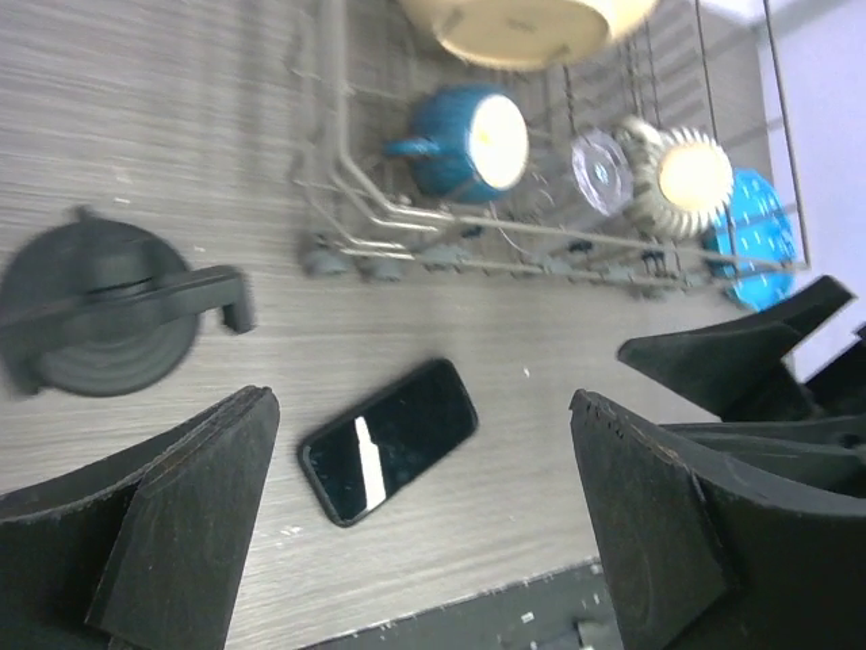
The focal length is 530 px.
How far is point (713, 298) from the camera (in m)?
0.686
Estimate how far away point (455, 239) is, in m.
0.369
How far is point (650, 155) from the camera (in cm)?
48.2
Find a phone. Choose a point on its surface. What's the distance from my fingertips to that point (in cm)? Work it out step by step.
Where the fingertips would meet: at (422, 393), depth ≈ 14.9 cm
Phone: at (386, 440), depth ≈ 41.7 cm
Ahead = object depth - fingertip depth = 41.7 - 14.9 = 26.8 cm
Right of the fingertips ≈ -3.4 cm
Down from the fingertips ≈ 7.0 cm
Distance = √(ahead² + right² + down²) = √(26.8² + (-3.4)² + 7.0²) = 27.9 cm
